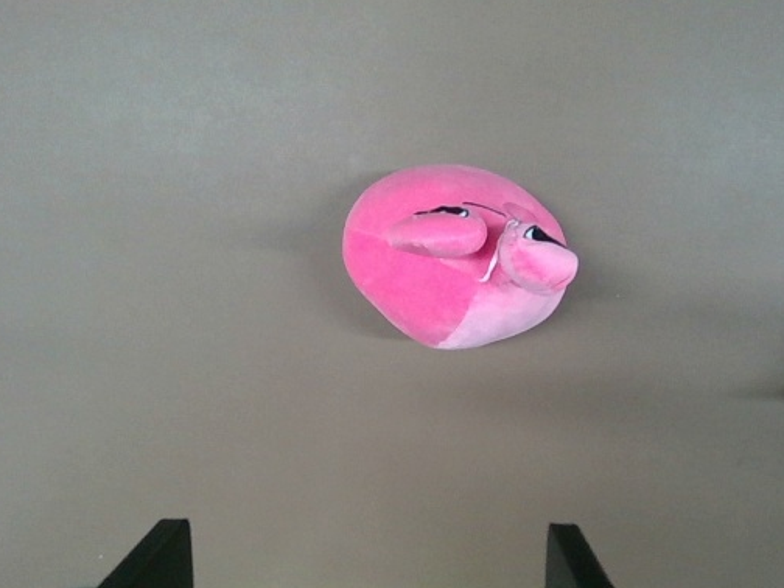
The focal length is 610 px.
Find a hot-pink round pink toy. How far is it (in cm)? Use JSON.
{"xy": [450, 255], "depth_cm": 38.8}
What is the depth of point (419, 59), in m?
0.525
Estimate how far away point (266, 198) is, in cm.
55.7
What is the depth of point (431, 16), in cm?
51.7
